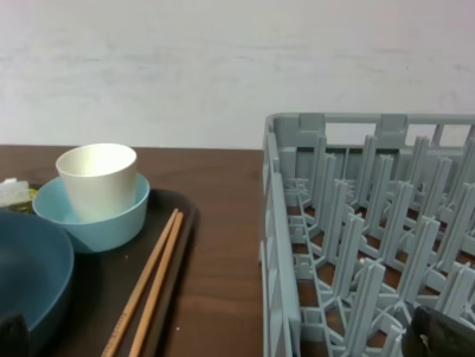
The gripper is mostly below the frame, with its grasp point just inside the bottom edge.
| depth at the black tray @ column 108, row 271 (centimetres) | 36.4 |
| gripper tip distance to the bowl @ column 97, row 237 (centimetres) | 29.5 |
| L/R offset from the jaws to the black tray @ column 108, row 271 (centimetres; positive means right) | -9.9 |
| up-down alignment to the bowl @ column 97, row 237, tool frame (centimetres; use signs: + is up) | -11.3 |
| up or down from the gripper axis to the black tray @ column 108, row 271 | down |
